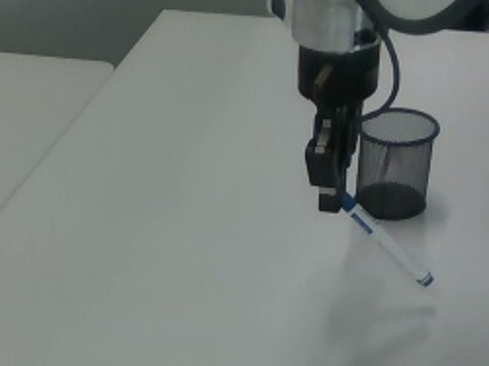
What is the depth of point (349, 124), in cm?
112.5
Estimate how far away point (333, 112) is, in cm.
110.4
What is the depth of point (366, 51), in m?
1.088
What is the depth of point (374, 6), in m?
0.951
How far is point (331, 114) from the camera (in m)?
1.106
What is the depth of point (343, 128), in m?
1.129
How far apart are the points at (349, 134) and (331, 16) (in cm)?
12.7
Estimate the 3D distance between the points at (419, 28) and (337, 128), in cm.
17.5
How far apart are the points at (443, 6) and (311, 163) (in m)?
0.230
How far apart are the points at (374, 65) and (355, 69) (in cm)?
2.3
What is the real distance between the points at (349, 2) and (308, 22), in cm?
4.2
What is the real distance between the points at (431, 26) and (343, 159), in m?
0.222
